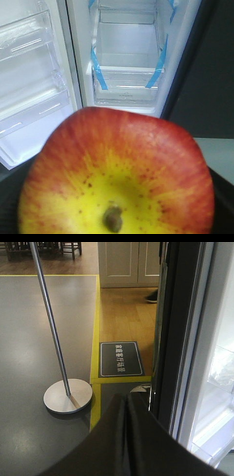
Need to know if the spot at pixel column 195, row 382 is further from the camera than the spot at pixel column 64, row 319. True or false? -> False
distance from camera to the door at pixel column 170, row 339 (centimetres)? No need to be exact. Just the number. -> 46
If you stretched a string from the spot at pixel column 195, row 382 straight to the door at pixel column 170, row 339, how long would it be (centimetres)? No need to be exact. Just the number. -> 10
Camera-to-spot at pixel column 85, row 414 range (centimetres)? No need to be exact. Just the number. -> 131
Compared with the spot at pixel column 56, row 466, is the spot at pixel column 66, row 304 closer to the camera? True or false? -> False
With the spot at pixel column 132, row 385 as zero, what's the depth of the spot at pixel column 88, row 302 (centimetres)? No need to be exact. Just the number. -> 115
